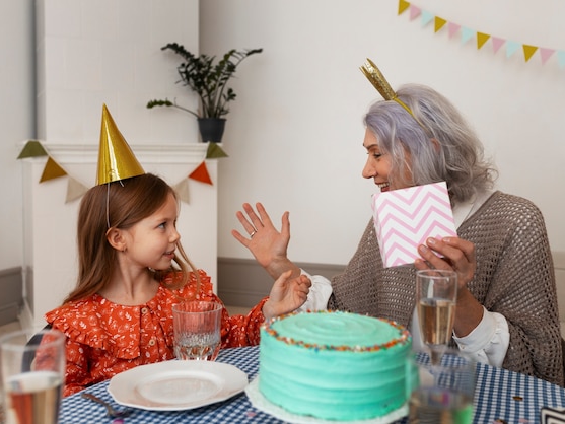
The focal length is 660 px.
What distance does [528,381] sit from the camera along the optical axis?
1255 mm

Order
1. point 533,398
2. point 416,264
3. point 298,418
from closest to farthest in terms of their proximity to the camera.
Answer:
point 298,418
point 533,398
point 416,264

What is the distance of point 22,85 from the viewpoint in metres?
3.91

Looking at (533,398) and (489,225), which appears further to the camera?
(489,225)

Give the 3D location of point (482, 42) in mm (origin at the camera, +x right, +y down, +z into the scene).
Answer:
(1130, -961, 3718)

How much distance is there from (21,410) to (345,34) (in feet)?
11.9

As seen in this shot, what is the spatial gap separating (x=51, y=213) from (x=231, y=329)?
215cm

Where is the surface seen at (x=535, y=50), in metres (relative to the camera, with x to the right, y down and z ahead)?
(1.38, -0.88, 3.59)

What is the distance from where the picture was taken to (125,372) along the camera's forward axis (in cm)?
119

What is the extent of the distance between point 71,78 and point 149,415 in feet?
9.63

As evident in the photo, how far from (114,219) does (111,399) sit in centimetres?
77

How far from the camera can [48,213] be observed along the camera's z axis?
3.53m

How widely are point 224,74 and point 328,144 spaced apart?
782 mm

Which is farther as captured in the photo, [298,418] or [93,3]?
[93,3]

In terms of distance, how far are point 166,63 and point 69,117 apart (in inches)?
27.1

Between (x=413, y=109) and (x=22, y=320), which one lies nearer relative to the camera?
(x=413, y=109)

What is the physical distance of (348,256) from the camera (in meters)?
4.23

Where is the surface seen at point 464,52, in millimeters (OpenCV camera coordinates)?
(1048, -922, 3795)

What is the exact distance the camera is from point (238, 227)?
4.51 metres

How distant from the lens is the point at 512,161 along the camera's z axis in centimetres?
371

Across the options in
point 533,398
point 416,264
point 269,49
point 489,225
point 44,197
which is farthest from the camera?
point 269,49

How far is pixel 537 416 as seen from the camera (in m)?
1.08

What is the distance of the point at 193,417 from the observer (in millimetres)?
1045
